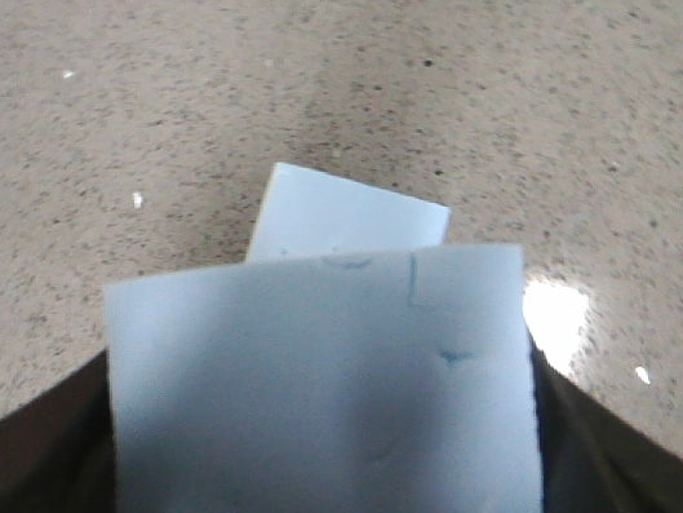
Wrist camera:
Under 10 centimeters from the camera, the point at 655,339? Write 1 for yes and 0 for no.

0

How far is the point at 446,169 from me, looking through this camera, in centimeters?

~25.7 centimeters

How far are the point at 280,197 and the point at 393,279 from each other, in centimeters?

~11.7 centimeters

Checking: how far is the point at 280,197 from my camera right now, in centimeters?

~20.2 centimeters

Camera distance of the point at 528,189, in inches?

~9.9 inches

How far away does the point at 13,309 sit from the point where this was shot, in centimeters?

~27.4 centimeters

